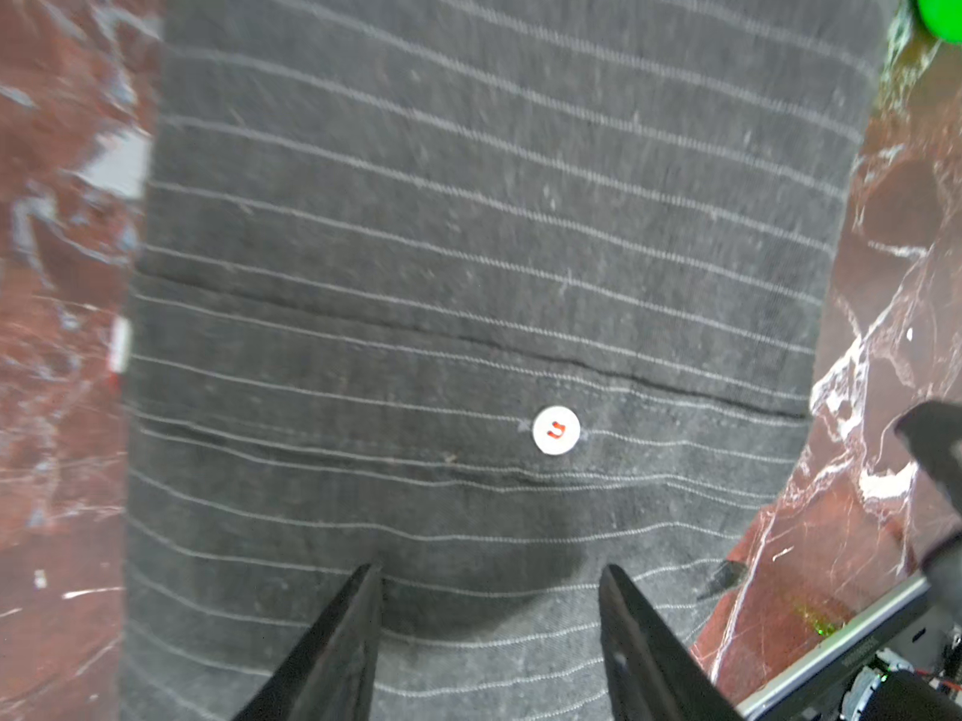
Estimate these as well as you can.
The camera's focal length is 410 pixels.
Operator: Relative to the gripper's fingertips, what are the x, y and z of the white button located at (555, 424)? Camera axes x forward, y right, z down; units inches.
Robot: [0.2, 0.6, -1.4]
